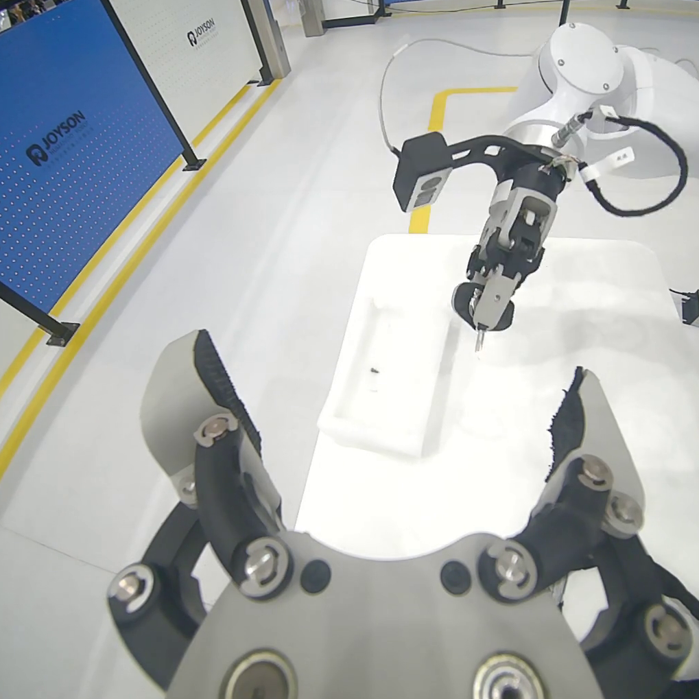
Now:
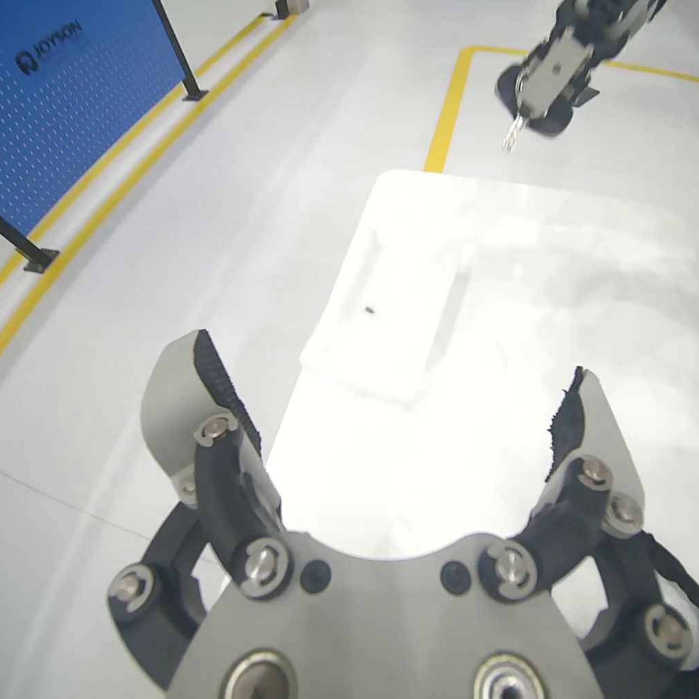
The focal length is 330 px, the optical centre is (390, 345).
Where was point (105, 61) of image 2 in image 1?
[109, 144]
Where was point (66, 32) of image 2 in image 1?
[70, 123]
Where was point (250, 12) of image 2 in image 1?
[238, 81]
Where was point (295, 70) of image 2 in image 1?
[284, 131]
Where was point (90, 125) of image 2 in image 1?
[100, 204]
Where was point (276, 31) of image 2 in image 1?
[263, 97]
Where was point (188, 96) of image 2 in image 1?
[188, 166]
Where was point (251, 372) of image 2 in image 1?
[269, 423]
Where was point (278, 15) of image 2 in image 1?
[263, 81]
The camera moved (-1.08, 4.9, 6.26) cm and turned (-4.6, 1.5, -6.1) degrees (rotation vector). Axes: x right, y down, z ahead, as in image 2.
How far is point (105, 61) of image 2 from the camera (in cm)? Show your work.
Match in image 1: (109, 144)
Lens distortion: too large to triangulate
Estimated depth: about 152.8 cm
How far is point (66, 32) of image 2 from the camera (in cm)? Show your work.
Match in image 1: (70, 123)
Lens distortion: too large to triangulate
Estimated depth: about 130.2 cm
